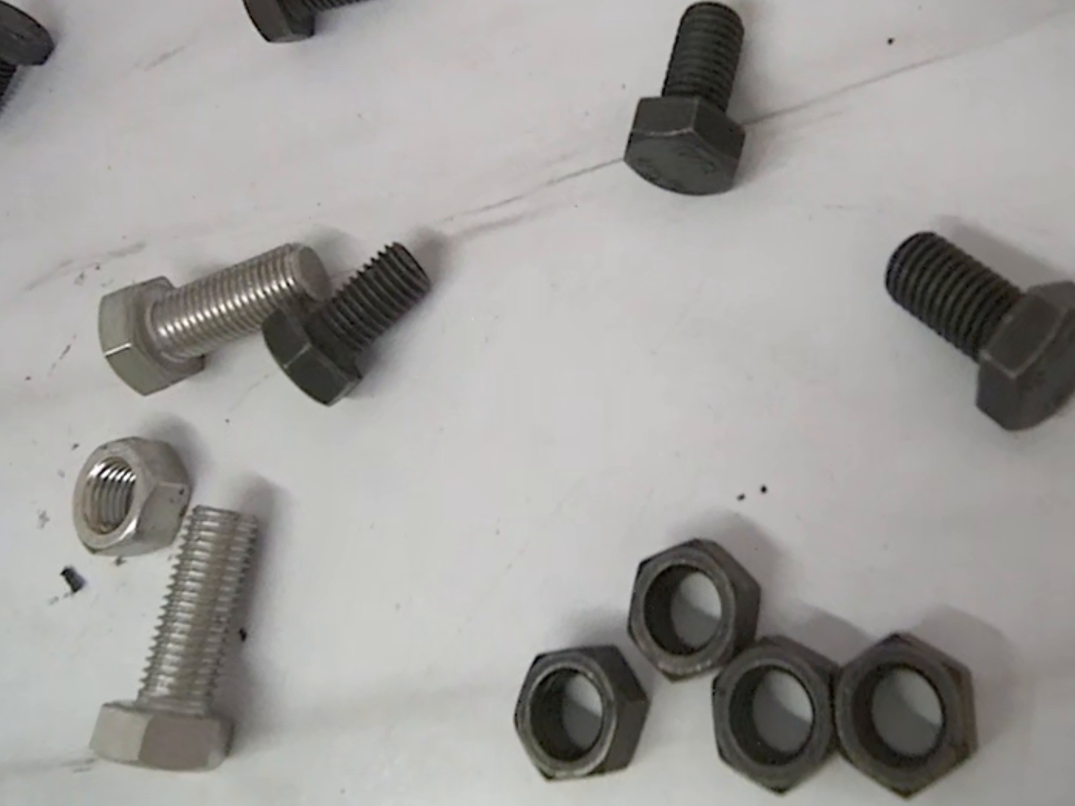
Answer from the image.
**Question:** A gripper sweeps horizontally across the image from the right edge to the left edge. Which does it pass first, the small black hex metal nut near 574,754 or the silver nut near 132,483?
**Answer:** the small black hex metal nut

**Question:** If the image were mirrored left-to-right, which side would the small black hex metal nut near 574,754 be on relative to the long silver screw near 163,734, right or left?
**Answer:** left

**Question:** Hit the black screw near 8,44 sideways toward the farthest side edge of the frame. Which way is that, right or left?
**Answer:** right

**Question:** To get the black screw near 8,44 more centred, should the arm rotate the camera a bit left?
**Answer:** yes

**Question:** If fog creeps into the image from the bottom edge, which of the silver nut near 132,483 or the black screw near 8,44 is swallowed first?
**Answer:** the silver nut

